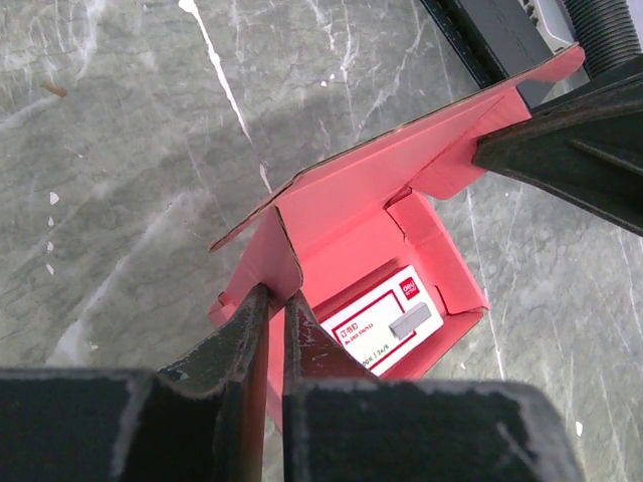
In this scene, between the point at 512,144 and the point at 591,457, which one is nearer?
the point at 512,144

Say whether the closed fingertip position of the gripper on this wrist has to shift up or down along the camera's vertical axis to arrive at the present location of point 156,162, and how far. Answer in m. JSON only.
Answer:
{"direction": "up", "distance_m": 0.056}

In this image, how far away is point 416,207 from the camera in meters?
0.240

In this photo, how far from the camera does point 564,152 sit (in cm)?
18.0

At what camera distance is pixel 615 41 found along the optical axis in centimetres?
44.8

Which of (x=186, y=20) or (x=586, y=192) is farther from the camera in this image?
(x=186, y=20)

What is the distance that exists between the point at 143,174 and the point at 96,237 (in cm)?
3.7

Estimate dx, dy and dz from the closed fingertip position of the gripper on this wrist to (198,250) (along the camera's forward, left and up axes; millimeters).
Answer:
(52, 44, 14)

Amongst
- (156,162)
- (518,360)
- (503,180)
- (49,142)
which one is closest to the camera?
(49,142)

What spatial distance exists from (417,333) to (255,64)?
0.576 feet

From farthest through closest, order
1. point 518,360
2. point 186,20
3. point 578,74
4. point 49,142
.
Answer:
point 578,74
point 518,360
point 186,20
point 49,142

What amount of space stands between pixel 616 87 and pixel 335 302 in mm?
146

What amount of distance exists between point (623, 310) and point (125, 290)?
43.2 centimetres

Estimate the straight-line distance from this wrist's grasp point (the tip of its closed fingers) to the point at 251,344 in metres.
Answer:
0.057

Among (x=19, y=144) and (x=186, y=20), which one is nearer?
(x=19, y=144)

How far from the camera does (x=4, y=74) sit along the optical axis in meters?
0.174

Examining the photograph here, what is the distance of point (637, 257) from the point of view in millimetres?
459

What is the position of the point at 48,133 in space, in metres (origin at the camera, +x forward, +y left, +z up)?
(0.177, 0.116, 0.046)

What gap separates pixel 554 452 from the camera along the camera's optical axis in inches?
1.25

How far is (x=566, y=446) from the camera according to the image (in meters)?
0.032

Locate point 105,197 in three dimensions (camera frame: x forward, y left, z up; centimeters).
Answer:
(18.4, 9.4, 1.9)

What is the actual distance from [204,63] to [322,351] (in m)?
0.196

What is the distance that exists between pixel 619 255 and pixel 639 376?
0.376ft

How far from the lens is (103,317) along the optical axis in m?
0.170

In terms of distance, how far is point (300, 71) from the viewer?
26.9 cm

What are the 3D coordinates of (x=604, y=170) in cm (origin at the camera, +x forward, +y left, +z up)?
(18.0, -11.4, 2.9)

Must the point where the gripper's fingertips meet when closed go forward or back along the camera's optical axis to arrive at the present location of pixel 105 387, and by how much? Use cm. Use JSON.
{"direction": "back", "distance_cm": 11.6}
